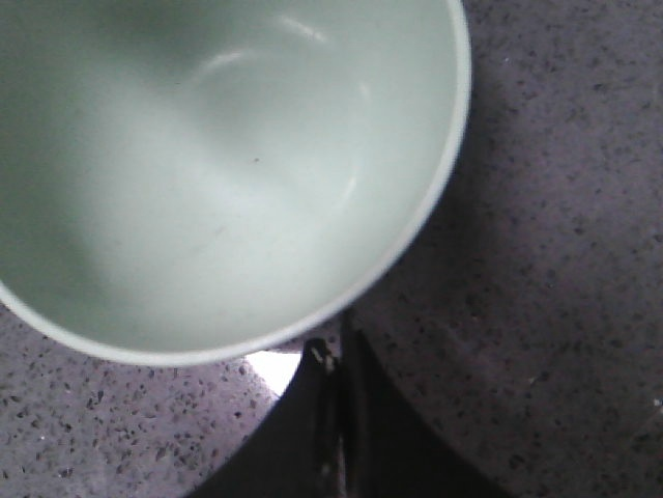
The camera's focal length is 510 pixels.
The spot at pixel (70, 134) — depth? approximately 160 mm
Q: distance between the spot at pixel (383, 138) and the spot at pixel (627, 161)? approximately 77 mm
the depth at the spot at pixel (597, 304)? approximately 153 mm
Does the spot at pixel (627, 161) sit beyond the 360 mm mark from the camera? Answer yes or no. no
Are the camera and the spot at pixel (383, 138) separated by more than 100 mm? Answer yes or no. yes
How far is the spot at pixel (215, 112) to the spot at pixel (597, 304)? approximately 138 mm
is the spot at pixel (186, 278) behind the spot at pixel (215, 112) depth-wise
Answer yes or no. no
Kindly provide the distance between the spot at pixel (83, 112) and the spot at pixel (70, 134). approximately 9 mm
